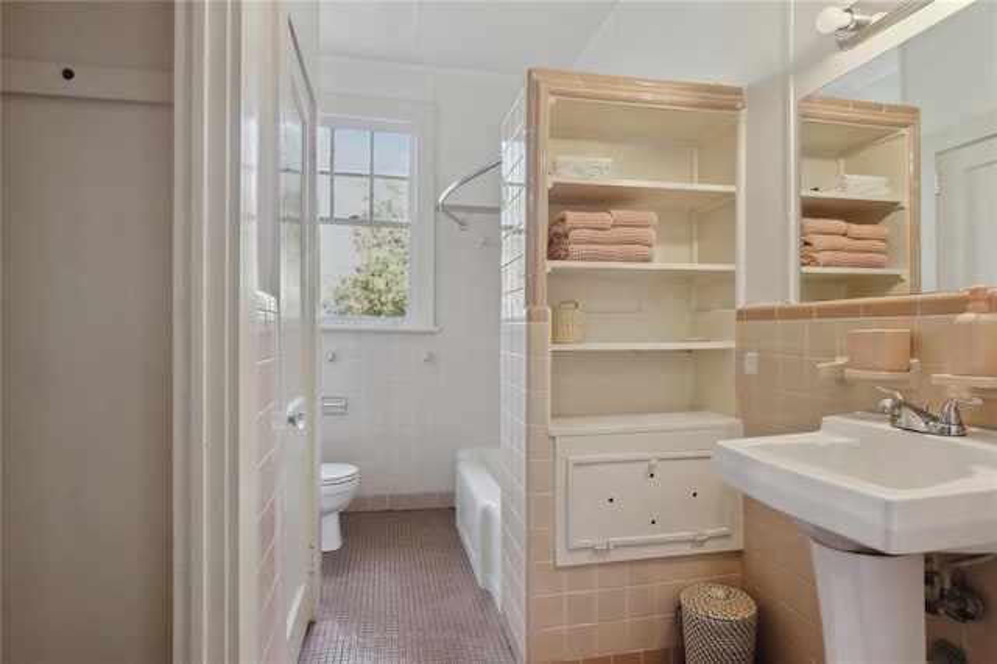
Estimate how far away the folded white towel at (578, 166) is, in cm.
180.9
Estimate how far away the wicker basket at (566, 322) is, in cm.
183.8
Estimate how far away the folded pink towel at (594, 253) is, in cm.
181.1
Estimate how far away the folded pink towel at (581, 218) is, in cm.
179.6
